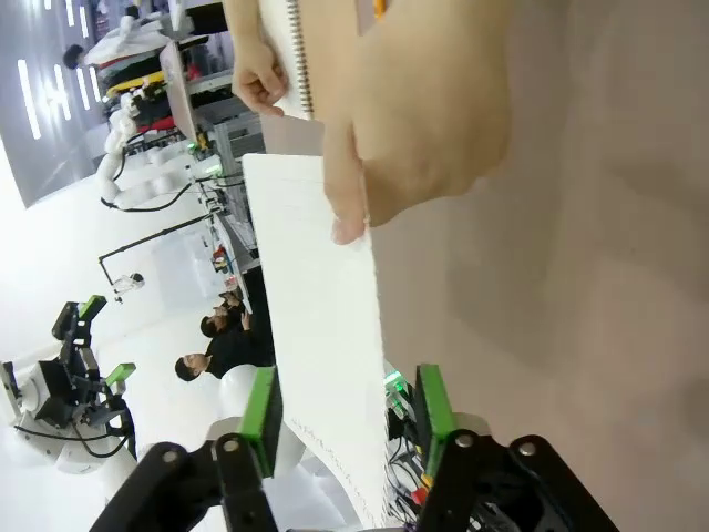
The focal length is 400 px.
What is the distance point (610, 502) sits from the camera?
0.249m

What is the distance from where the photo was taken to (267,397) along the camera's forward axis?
12.2 centimetres

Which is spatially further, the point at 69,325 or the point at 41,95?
the point at 41,95

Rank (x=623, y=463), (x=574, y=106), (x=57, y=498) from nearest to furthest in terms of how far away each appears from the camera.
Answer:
1. (x=574, y=106)
2. (x=623, y=463)
3. (x=57, y=498)

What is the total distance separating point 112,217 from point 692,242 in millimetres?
3476

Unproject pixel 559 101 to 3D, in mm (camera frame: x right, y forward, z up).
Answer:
(115, 191, 99)

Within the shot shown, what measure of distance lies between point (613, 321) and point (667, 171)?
102 millimetres

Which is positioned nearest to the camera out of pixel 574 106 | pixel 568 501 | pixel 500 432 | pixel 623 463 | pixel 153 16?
pixel 568 501

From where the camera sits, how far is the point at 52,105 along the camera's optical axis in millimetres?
3277

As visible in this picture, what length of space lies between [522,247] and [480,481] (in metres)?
0.208

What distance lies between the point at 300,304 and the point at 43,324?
3833 millimetres

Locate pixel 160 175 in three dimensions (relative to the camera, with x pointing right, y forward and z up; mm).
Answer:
(-1105, 2042, 571)

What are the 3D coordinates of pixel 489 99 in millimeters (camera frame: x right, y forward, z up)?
(58, 157, 77)

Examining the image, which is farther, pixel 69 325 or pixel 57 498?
pixel 57 498

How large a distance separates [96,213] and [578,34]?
3.515m

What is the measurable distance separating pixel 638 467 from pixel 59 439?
59.6 centimetres

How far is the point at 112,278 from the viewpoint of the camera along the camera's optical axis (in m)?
2.755

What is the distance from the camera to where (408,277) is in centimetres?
43.4

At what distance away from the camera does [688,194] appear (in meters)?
0.143

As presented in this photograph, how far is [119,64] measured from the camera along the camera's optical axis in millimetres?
2547

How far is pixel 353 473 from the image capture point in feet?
0.761

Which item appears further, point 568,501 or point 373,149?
point 373,149

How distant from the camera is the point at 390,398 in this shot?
880mm
